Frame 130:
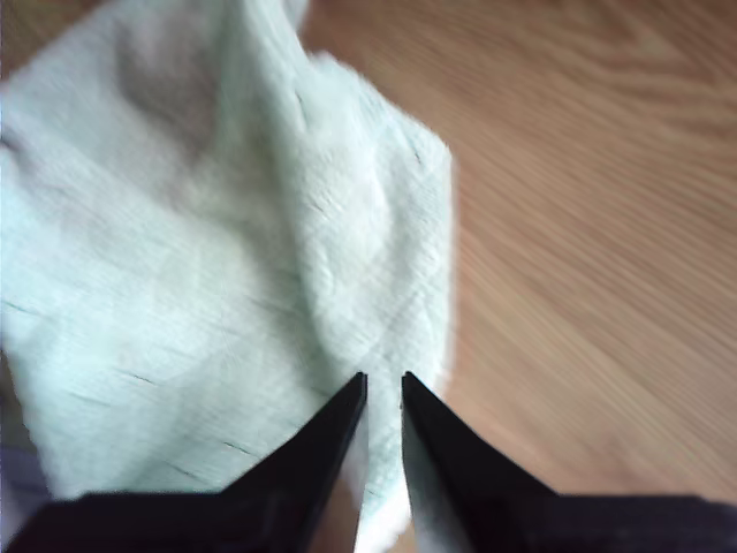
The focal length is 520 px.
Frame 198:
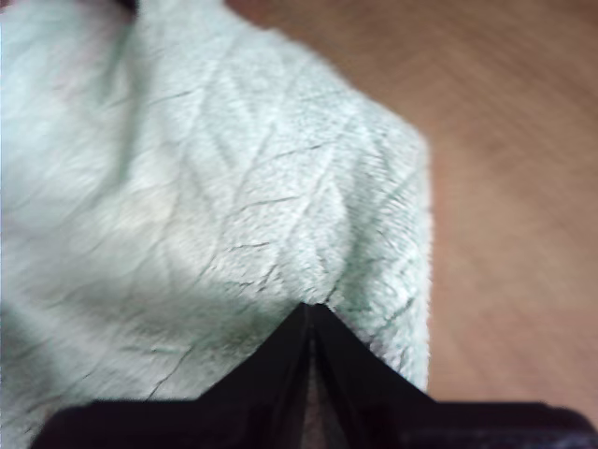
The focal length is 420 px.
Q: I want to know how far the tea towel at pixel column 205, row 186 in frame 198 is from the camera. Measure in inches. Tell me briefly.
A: It's roughly 6 inches from the lens.
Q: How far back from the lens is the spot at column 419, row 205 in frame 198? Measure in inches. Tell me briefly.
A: I'd estimate 5 inches.
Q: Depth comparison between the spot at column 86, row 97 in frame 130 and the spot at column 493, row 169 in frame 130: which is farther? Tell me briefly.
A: The spot at column 86, row 97 in frame 130, by depth.
